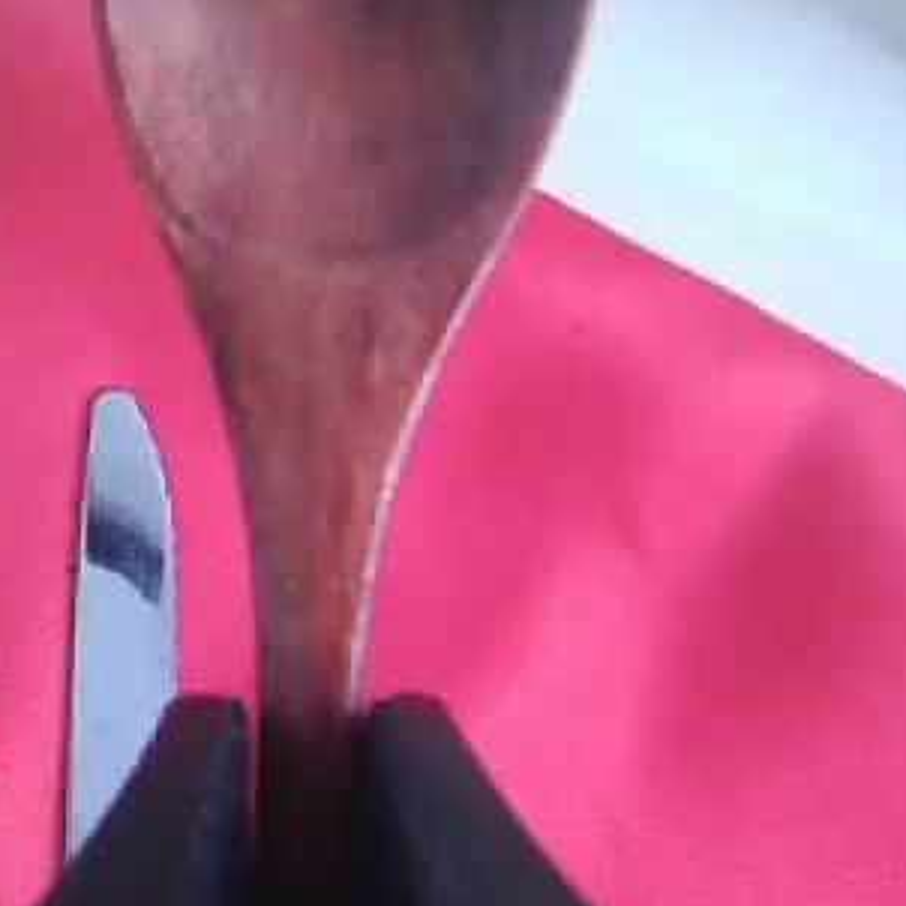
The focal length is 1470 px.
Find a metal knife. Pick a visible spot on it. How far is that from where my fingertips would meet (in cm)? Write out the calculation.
Where the fingertips would meet: pixel (291, 787), depth ≈ 12.0 cm
Metal knife: pixel (127, 556), depth ≈ 24.6 cm
Forward = object depth − fingertip depth = 24.6 − 12.0 = 12.6 cm
Right of the fingertips ≈ -2.8 cm
Down from the fingertips ≈ -0.5 cm
Straight-line distance = √(forward² + right² + down²) = √(12.6² + (-2.8)² + (-0.5)²) = 12.9 cm
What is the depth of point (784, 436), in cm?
23.1
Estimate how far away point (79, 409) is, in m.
0.255
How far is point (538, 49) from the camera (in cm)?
9.9
